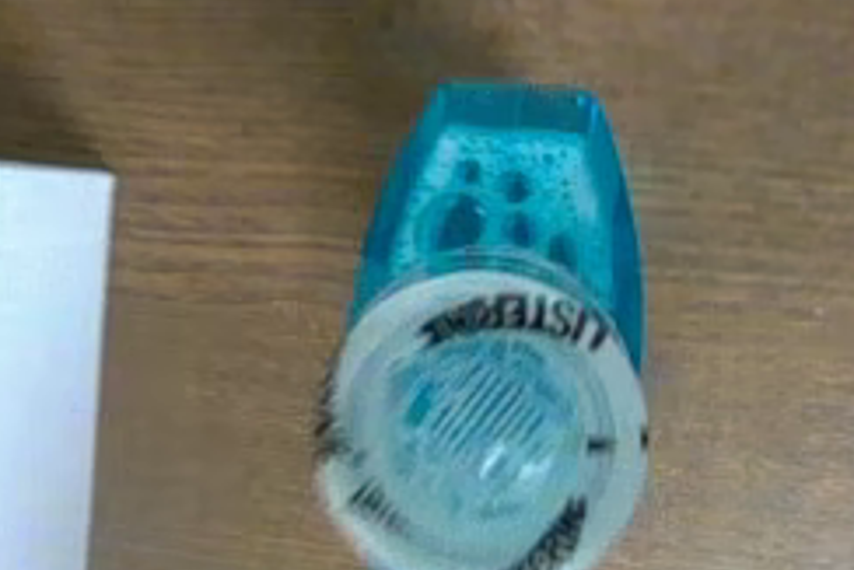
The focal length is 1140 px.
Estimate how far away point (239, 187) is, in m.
0.285
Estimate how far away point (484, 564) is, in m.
0.105
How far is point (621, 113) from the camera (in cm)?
27.0
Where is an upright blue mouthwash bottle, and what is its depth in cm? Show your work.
Location: (484, 400)
Edge pixels: (338, 347), (641, 378)
Span in the image = sqrt((641 - 338)**2 + (378 - 347)**2) = 305 px
Physical span ~ 2.8 cm
Distance = focal length * physical span / span in the image = 1140 * 2.8 / 305 = 10.5 cm
